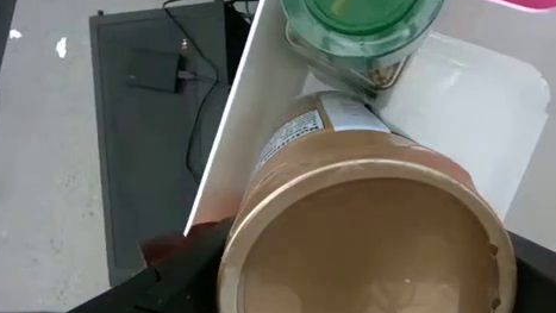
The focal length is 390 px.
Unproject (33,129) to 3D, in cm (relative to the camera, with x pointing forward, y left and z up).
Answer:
(124.9, 74.9, 8.4)

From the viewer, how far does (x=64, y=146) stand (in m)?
1.224

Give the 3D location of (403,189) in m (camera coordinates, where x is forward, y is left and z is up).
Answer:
(0.074, -0.025, -0.007)

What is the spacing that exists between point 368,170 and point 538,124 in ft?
0.524

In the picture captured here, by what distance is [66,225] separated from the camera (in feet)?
4.058

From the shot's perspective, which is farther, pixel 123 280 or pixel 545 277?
pixel 123 280

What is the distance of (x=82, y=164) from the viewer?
3.975ft

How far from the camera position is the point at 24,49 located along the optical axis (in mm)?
1243

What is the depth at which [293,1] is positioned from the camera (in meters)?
0.099

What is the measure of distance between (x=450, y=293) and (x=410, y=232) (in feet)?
0.054

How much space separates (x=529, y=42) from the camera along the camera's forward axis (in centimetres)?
16.0

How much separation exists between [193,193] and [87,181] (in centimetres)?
73.5

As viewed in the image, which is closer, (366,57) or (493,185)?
(366,57)

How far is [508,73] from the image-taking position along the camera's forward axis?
18.2 centimetres

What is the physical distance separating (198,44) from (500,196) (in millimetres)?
518

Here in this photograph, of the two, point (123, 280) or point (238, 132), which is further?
point (123, 280)

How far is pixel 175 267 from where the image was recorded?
0.076 meters

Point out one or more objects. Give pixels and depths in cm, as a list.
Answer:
- white bin [498,98]: 18.4 cm
- tan cylindrical can [367,264]: 8.1 cm
